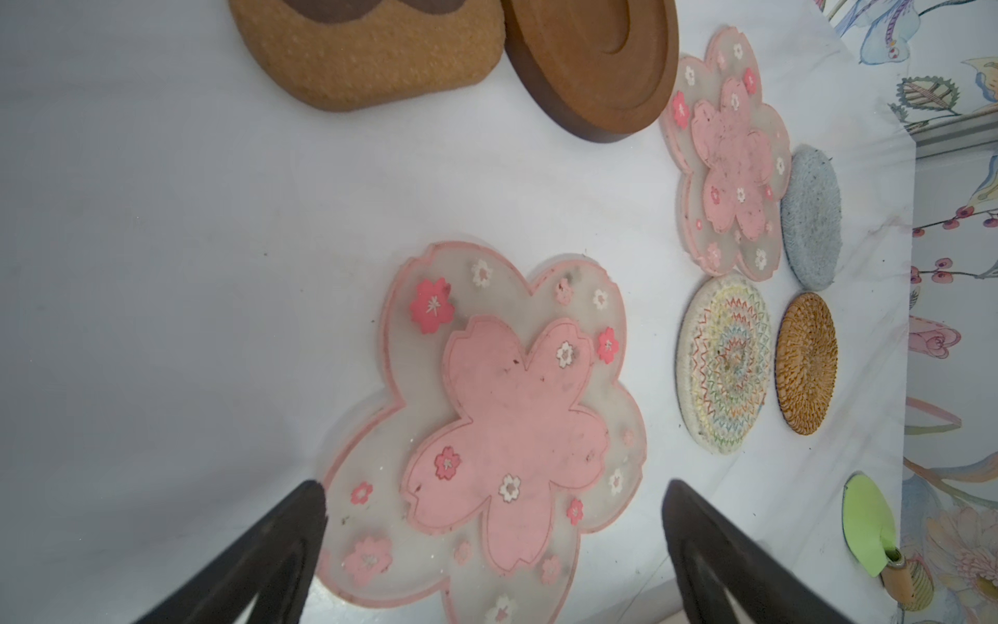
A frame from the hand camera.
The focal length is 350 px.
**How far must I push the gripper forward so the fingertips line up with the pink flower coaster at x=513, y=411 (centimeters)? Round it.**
5

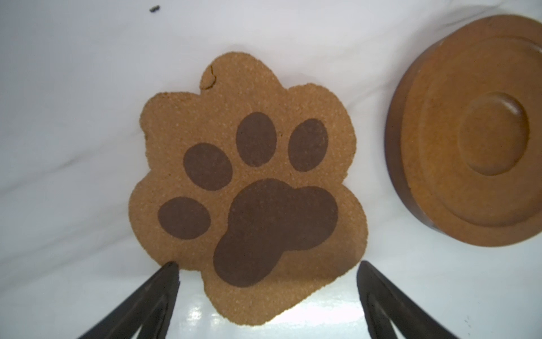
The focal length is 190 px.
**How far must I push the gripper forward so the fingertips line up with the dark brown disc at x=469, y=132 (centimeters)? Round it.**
3

